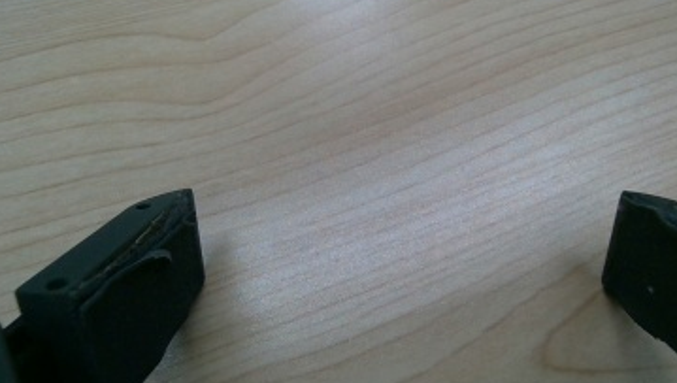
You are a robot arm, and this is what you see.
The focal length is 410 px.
The spot at (395, 306) from the spot at (429, 357), distance? Report lengths in centimeters.
-> 1.3 cm
The spot at (442, 123) from the spot at (132, 14), distance?
A. 51.3 cm
B. 4.8 cm
C. 10.6 cm
D. 23.3 cm
-> C
The spot at (325, 142) from the spot at (264, 195), distance?
A. 3.7 cm
B. 2.2 cm
-> B
the depth at the spot at (132, 14)?
A. 27.6 cm
B. 39.2 cm
C. 19.5 cm
D. 13.7 cm
-> D
From this vantage point, how far off is the spot at (325, 142)?
A. 6.4 cm
B. 11.2 cm
-> B
I want to know how far the spot at (442, 123) is from the camera.
A. 16.9 cm
B. 11.3 cm
-> B
Say the depth of the spot at (429, 357).
A. 17.4 cm
B. 8.8 cm
-> B
Compute the depth of the spot at (221, 231) in camera coordinates.
A. 3.2 cm
B. 4.7 cm
C. 7.0 cm
D. 10.3 cm
-> D
